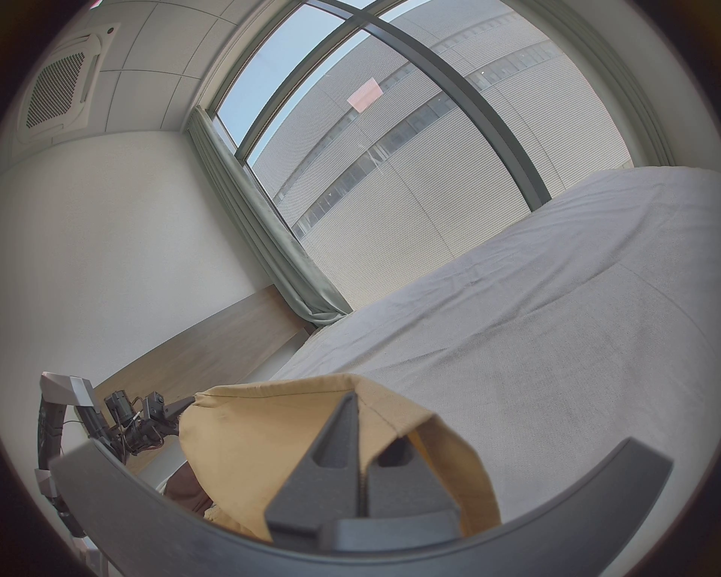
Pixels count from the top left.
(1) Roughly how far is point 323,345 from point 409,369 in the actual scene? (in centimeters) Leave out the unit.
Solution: 65.4
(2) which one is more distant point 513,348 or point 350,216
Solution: point 350,216
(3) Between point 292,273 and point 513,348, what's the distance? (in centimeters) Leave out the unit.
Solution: 127.1
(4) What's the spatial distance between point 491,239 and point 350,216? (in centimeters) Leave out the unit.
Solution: 80.9
